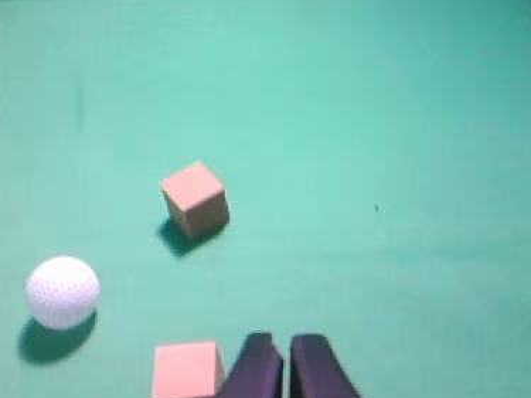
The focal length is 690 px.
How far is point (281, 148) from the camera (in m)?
0.496
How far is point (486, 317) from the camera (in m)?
0.379
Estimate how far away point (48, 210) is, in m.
0.474
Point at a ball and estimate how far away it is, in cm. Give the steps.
Pixel: (61, 286)
Opposite edges: (47, 260), (78, 324)
Apparent size = sqrt((78 - 47)^2 + (324 - 260)^2) = 71 px
True size ≈ 3.9 cm
Distance from the camera = focal length * true size / apparent size = 690 * 3.9 / 71 = 37.9 cm
